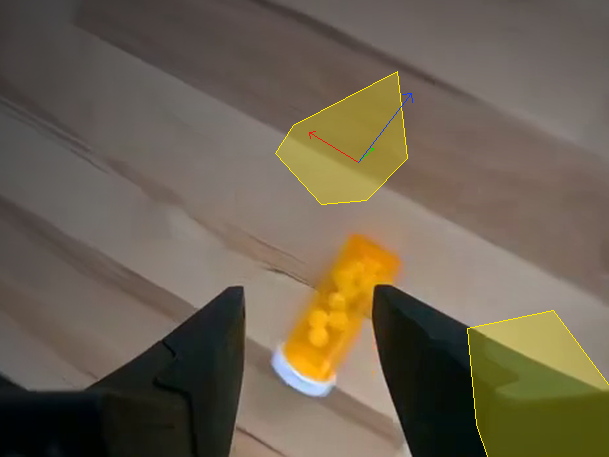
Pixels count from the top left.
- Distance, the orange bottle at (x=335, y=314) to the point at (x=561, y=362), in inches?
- 3.8 inches
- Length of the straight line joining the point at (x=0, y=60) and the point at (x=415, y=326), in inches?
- 8.6 inches
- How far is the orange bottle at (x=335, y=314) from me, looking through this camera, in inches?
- 7.0 inches
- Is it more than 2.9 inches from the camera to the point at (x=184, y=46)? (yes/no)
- yes
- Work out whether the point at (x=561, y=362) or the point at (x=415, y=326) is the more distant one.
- the point at (x=561, y=362)
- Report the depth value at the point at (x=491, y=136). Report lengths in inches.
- 6.6 inches
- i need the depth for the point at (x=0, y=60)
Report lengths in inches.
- 7.4 inches
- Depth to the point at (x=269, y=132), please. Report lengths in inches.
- 7.1 inches
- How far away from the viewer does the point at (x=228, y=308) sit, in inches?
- 3.5 inches
